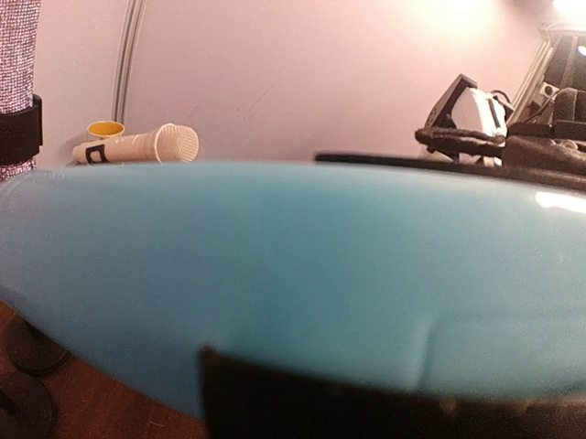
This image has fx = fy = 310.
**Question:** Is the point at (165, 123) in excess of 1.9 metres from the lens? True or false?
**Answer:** false

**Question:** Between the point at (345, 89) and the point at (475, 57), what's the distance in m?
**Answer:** 0.349 metres

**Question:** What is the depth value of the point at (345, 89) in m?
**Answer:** 0.697 metres

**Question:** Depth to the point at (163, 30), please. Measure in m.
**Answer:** 0.634 metres

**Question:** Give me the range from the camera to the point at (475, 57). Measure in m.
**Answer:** 0.602 metres

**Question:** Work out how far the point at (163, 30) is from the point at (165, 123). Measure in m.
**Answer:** 0.264 metres

